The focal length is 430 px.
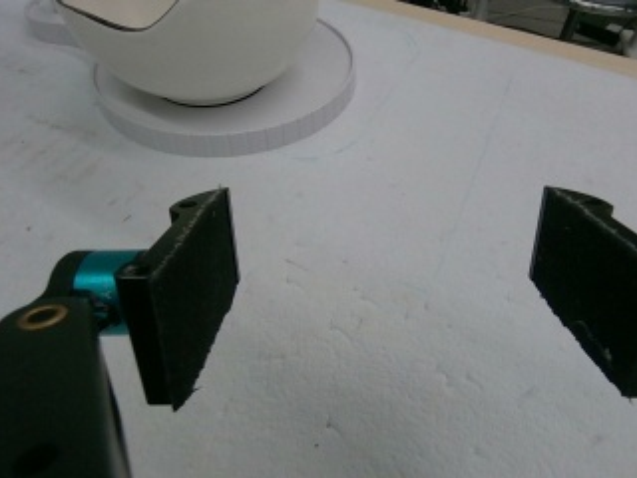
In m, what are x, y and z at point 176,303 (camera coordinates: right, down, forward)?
(-0.026, 0.012, 0.083)

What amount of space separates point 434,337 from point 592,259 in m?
0.10

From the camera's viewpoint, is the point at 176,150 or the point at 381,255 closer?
the point at 381,255

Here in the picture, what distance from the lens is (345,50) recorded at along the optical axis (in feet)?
0.97

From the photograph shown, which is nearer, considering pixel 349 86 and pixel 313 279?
pixel 313 279

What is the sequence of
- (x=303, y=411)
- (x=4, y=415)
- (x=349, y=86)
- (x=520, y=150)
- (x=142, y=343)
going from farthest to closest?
(x=349, y=86), (x=520, y=150), (x=303, y=411), (x=142, y=343), (x=4, y=415)

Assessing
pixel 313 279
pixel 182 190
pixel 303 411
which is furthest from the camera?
pixel 182 190

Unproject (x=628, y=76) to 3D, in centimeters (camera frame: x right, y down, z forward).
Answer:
(22.9, -12.0, 30.2)

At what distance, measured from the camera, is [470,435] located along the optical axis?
0.488ft

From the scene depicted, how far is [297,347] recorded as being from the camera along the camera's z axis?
0.17 metres

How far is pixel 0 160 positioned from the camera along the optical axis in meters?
0.24

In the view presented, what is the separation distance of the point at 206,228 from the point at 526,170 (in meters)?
0.20

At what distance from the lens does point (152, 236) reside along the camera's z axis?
20.9 cm

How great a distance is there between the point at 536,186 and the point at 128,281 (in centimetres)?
21.9

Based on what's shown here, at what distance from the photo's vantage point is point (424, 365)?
6.52 inches

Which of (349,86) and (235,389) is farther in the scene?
(349,86)

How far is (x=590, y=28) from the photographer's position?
167.3 centimetres

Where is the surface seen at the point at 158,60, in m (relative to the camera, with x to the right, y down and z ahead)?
(-0.075, -0.083, 0.207)

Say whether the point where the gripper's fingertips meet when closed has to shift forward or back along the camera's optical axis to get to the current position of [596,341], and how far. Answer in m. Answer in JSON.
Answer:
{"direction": "back", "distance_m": 0.027}

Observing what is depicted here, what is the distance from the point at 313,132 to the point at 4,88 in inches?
7.92

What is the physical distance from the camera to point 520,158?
24.3 centimetres

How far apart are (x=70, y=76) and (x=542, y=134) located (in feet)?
1.01

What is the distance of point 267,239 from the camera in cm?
20.6

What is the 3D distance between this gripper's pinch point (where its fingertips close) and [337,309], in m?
0.07

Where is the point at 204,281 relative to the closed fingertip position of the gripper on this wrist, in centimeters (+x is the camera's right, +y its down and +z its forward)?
(-4.1, 0.3, -1.6)

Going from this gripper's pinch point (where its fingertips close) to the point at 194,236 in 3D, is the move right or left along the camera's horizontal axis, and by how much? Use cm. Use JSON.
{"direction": "left", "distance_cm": 4.3}

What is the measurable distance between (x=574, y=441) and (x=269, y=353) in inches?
4.53
